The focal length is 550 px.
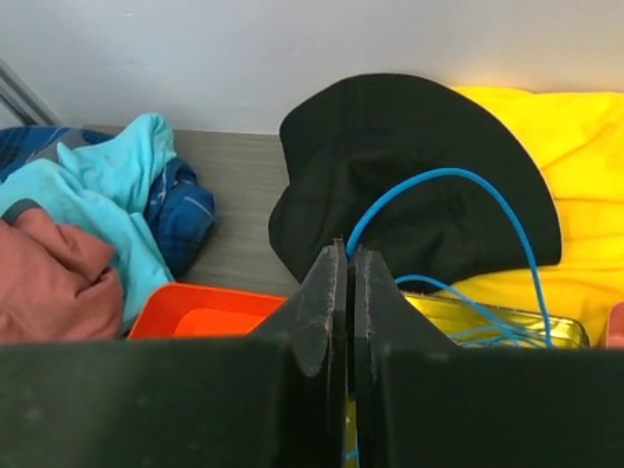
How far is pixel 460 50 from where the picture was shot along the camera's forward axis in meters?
0.45

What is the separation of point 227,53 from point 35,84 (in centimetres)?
31.0

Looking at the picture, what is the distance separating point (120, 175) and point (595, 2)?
1.488 feet

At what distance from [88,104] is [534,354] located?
765mm

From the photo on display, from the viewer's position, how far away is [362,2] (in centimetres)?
43.8

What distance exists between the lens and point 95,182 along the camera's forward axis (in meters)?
0.55

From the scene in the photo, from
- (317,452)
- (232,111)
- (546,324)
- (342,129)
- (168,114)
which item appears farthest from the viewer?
(168,114)

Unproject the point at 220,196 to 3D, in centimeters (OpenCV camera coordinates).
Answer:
(-9.9, -4.2, 61.0)

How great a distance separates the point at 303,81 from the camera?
1.785 ft

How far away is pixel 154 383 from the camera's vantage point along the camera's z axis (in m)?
0.04

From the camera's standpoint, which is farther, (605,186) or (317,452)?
(605,186)

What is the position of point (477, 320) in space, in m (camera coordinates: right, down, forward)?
(0.127, 0.066, 0.410)

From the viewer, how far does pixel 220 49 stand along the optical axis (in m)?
0.54

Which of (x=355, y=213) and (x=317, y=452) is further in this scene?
(x=355, y=213)

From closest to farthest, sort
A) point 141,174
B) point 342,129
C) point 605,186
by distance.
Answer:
point 605,186 < point 342,129 < point 141,174

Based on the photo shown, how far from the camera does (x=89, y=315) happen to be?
474mm

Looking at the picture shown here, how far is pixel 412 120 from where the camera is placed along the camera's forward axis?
46.6 cm

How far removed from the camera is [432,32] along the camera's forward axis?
440mm

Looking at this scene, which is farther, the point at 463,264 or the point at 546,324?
the point at 463,264

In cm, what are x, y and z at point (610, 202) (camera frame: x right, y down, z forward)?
(23.5, -2.5, 40.6)

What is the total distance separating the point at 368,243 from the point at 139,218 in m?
0.22

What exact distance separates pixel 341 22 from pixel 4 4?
37.7 cm

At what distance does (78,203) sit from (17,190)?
87mm
